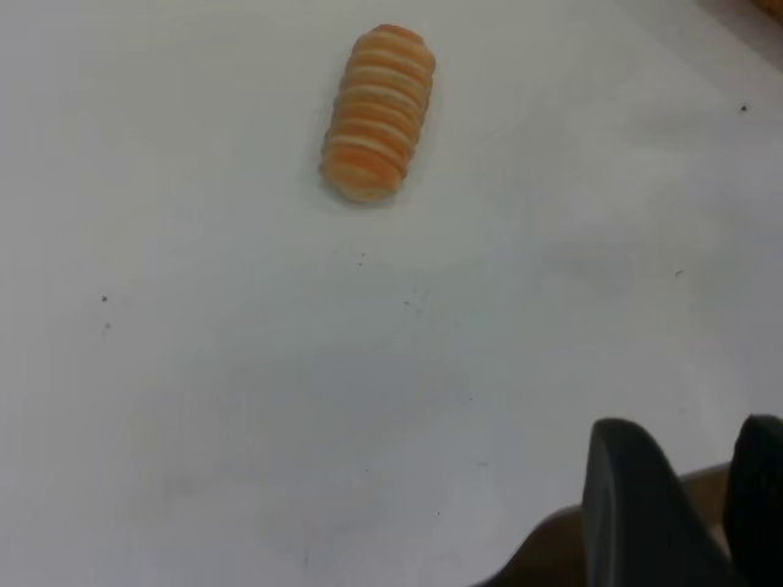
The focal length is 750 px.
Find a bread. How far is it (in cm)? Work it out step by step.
Pixel: (376, 113)
Edges: (334, 101), (421, 128)
Span in the image = sqrt((421 - 334)^2 + (128 - 101)^2) = 91 px
Real span: about 6.4 cm
Distance from the camera = focal length * real span / span in the image = 750 * 6.4 / 91 = 52.7 cm
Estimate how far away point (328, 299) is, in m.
0.48
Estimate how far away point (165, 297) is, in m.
0.48
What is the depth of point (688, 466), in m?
0.43
